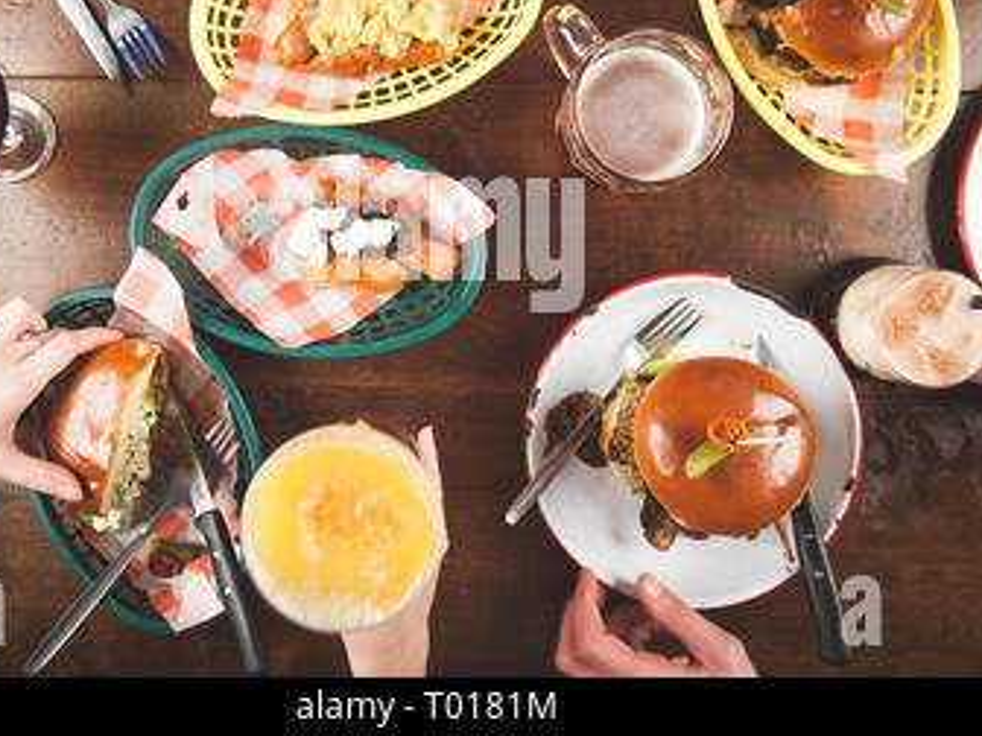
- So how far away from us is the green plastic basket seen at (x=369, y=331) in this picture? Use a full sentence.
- The green plastic basket seen at (x=369, y=331) is at a depth of 62.7 cm.
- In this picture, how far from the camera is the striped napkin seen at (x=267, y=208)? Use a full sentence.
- In this image, the depth of the striped napkin seen at (x=267, y=208) is roughly 62.1 cm.
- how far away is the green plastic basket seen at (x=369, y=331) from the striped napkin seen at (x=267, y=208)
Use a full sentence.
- The 3D distance between the striped napkin seen at (x=267, y=208) and the green plastic basket seen at (x=369, y=331) comes to 11.0 cm.
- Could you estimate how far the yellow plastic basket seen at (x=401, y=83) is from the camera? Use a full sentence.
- The camera is separated from the yellow plastic basket seen at (x=401, y=83) by 63.0 cm.
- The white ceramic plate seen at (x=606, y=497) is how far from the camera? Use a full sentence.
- The camera sees the white ceramic plate seen at (x=606, y=497) at a depth of 59.8 cm.
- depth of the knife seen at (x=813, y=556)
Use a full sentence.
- Along the camera's viewing axis, the knife seen at (x=813, y=556) is 54.9 cm out.
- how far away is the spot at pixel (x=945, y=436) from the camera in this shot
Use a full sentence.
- In this image, the depth of the spot at pixel (x=945, y=436) is roughly 61.0 cm.
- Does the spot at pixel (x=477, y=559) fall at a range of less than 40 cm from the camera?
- no
